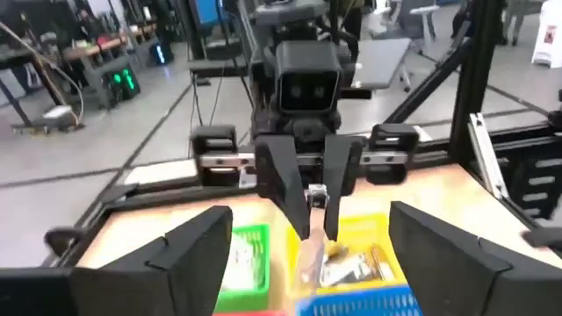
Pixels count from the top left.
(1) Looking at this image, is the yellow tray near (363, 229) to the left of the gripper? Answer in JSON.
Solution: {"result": false}
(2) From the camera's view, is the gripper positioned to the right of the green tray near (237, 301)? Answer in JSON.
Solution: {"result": true}
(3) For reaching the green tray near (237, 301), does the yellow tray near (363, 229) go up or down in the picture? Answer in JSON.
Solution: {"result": "down"}
